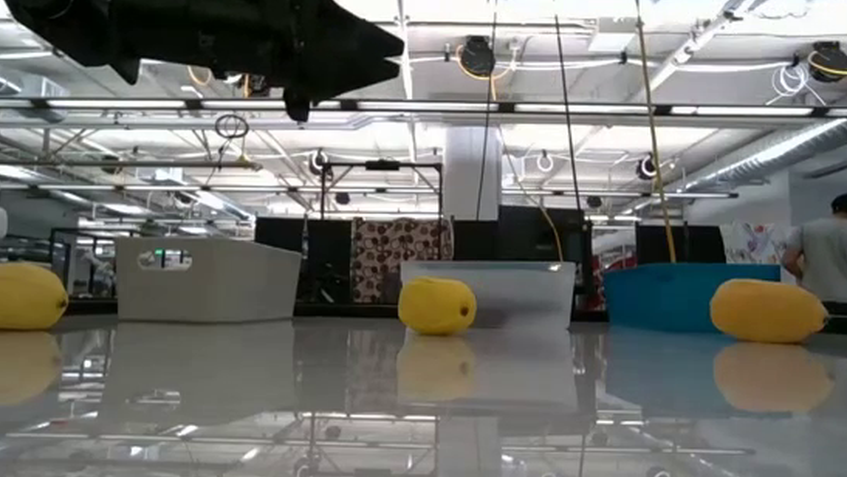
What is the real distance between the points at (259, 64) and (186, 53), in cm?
5.3
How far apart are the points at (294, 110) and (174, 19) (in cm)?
11.9
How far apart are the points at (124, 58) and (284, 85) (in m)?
0.123
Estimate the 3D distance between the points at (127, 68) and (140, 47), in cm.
1.9
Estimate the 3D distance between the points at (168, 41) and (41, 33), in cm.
9.0
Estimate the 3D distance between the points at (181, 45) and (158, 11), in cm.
2.5
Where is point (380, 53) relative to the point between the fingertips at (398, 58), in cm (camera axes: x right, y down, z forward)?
-1.3, 0.5, -2.4
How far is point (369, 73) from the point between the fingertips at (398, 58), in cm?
2.9
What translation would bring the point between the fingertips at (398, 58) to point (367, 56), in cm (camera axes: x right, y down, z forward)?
-2.2, 0.8, -2.6
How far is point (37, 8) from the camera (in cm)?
35.1
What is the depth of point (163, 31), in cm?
36.4
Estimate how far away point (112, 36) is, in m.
0.363
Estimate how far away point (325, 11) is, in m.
0.367
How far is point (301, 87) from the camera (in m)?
0.426
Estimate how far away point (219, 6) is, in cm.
36.3
